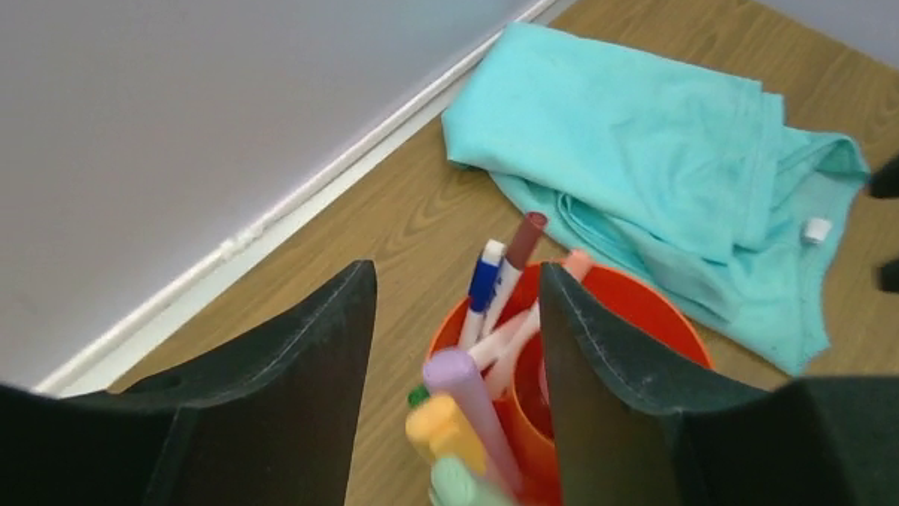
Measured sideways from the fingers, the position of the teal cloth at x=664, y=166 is 15.1 centimetres right.
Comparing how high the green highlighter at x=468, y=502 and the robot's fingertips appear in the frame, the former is lower.
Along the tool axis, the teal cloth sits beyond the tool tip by 23.5 centimetres.
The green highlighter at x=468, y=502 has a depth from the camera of 22.1 centimetres.
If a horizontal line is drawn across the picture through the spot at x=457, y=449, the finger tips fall above it.
